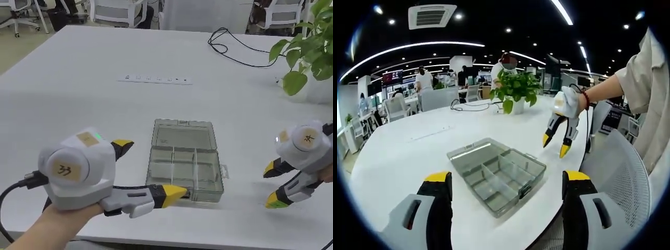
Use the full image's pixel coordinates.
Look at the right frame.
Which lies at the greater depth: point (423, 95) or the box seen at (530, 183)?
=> Point (423, 95).
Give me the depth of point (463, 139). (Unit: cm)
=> 42.5 centimetres.
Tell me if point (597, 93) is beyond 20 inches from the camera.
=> Nope.
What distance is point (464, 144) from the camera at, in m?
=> 0.392 metres.
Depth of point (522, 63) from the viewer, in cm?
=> 513.9 centimetres.
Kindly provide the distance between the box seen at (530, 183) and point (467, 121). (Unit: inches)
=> 20.3 inches.
